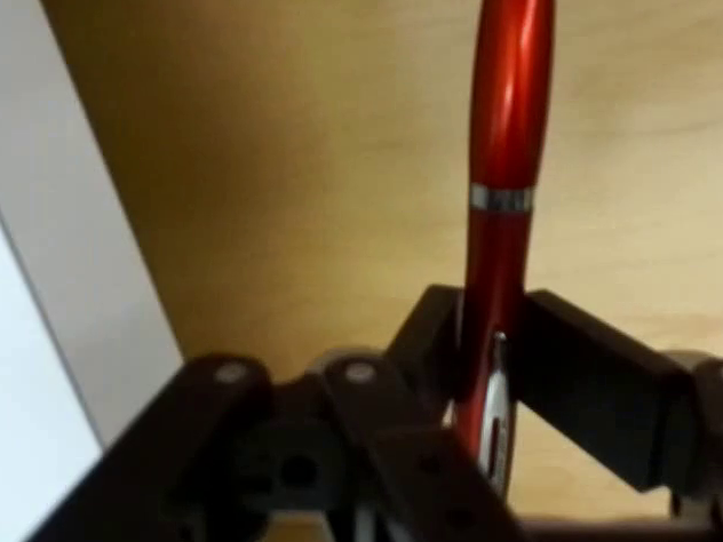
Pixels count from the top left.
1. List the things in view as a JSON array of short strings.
["red pen", "black gripper", "light wooden surface", "white and grey flat-sided object"]
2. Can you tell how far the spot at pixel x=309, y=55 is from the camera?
0.293 meters
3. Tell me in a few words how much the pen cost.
Can't tell from the photo.
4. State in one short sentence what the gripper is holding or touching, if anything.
The gripper is holding a red pen between its black jaws.
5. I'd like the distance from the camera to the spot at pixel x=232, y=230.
0.336 meters
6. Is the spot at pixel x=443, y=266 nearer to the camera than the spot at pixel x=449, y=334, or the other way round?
The spot at pixel x=449, y=334
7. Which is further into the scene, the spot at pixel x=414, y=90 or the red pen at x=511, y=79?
The spot at pixel x=414, y=90
